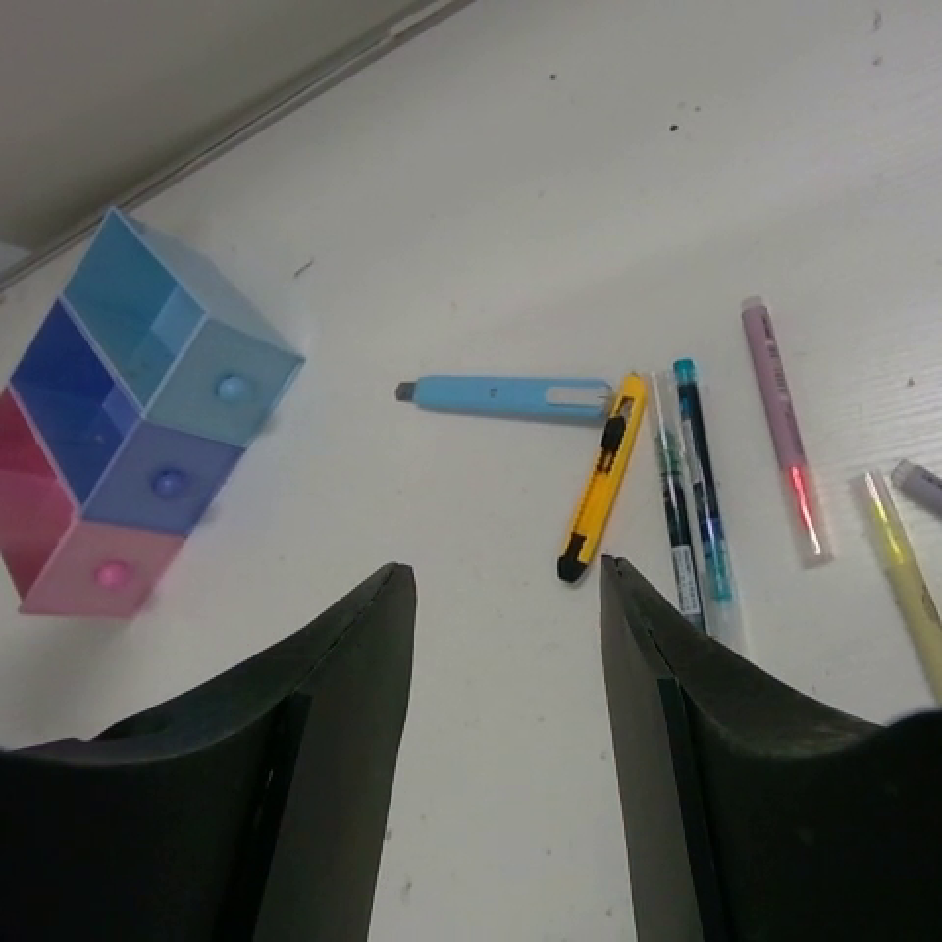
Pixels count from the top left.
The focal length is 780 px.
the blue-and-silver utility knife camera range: 39.3 centimetres
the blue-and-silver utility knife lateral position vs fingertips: right by 0.1 centimetres
